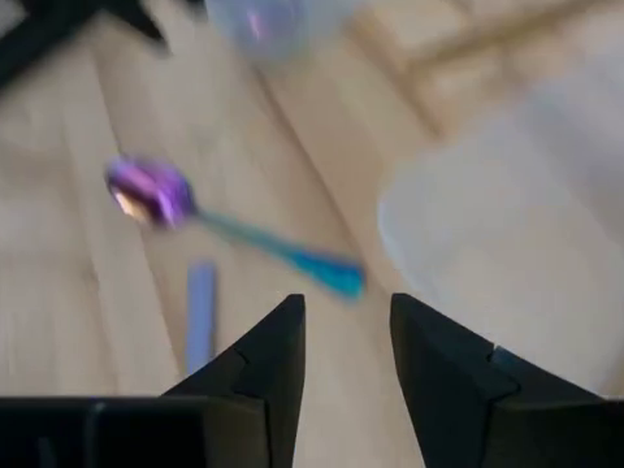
Looking at pixel column 213, row 98 and pixel column 85, row 102, the camera sits closer to pixel column 213, row 98.
Looking at pixel column 555, row 343 and pixel column 57, row 373, the camera sits closer to pixel column 555, row 343.
Looking at pixel column 228, row 138 and pixel column 372, row 189, the camera sits closer to pixel column 372, row 189.
The Euclidean distance from pixel column 213, row 98 to pixel column 372, row 43 measures thirteen centimetres.
The estimated depth of pixel column 372, row 43 from the camera is thirty centimetres.
A string stretched from pixel column 372, row 189 to pixel column 228, row 138 would measure twelve centimetres.
